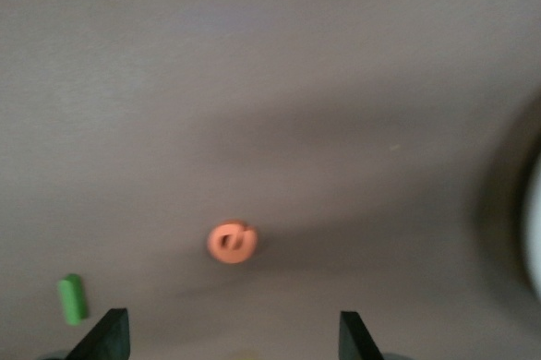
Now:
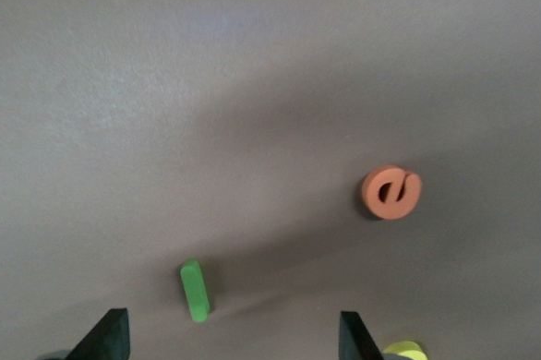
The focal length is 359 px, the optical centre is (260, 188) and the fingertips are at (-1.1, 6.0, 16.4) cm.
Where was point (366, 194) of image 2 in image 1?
[209, 241]
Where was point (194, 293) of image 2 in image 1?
[66, 302]
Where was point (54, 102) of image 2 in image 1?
out of view
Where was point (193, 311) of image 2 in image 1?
[67, 316]
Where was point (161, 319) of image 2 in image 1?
[42, 319]
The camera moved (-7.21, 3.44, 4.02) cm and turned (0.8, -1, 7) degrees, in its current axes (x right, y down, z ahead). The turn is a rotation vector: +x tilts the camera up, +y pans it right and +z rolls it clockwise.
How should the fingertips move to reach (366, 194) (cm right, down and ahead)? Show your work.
Same point in image 1: (209, 241)
Lens distortion: small
With the camera's turn undone = (209, 241) rotated by (-0.8, 1, -7) degrees = (222, 251)
Shift in x = 222 - 366 = -144 px
Pixels from centre = 222 - 260 = -38 px
Depth = (focal length × move right - pixels from centre × move ahead) / shift = (359 × (-7.21) - (-38) × 4.02) / (-144) = (-2588.39 - (-152.76)) / (-144) = -2435.63 / (-144) = 16.9 cm
Right of the camera = (x - centre x) × depth / focal length = (366 - 260) × 16.9 / 359 = 5.0 cm
Down from the camera = (y - centre y) × depth / focal length = (194 - 188) × 16.9 / 359 = 0.3 cm
Offset = (right, down, depth) - fingertips = (5.0, 0.3, 16.9) - (-1.1, 6.0, 16.4) = (6.1, -5.7, 0.5) cm
If I closed now, would that point be between the fingertips? no
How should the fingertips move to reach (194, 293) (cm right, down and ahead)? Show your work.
Same point in image 1: (66, 302)
Lens distortion: small
With the camera's turn undone = (66, 302) rotated by (-0.8, 1, -7) degrees = (89, 329)
Shift in x = 89 - 194 = -105 px
Pixels from centre = 89 - 260 = -171 px
Depth = (focal length × move right - pixels from centre × move ahead) / shift = (359 × (-7.21) - (-171) × 4.02) / (-105) = (-2588.39 - (-687.42)) / (-105) = -1900.97 / (-105) = 18.1 cm
Right of the camera = (x - centre x) × depth / focal length = (194 - 260) × 18.1 / 359 = -3.3 cm
Down from the camera = (y - centre y) × depth / focal length = (293 - 188) × 18.1 / 359 = 5.3 cm
Offset = (right, down, depth) - fingertips = (-3.3, 5.3, 18.1) - (-1.1, 6.0, 16.4) = (-2.2, -0.7, 1.7) cm
If I closed now, would that point be between the fingertips? no
